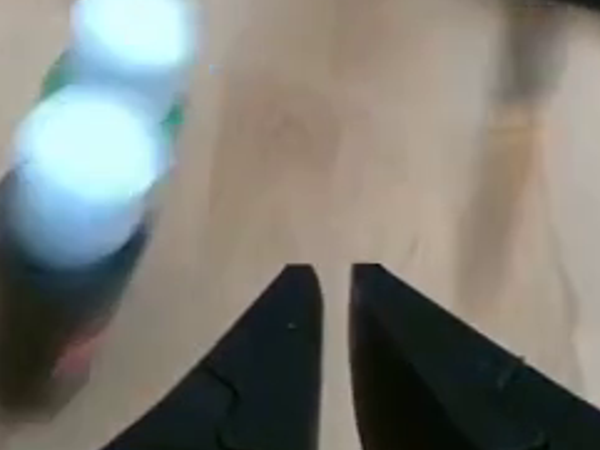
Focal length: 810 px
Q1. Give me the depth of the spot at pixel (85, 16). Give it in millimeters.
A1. About 163 mm

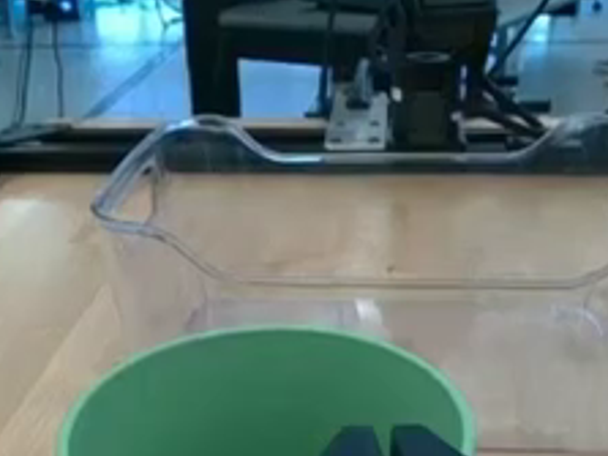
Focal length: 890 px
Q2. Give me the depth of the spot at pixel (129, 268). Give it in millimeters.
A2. About 362 mm

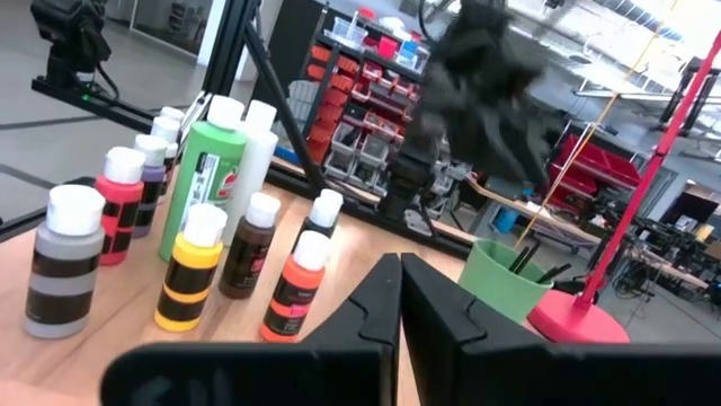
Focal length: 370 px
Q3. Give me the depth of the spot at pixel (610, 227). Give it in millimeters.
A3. About 2474 mm

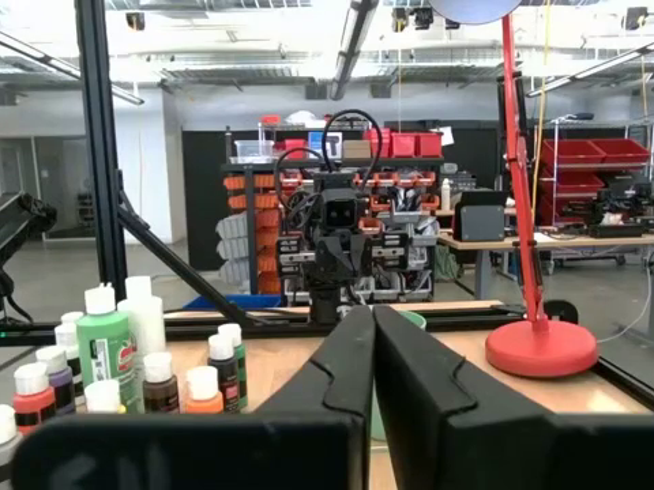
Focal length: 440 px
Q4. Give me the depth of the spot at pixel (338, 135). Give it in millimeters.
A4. About 2299 mm

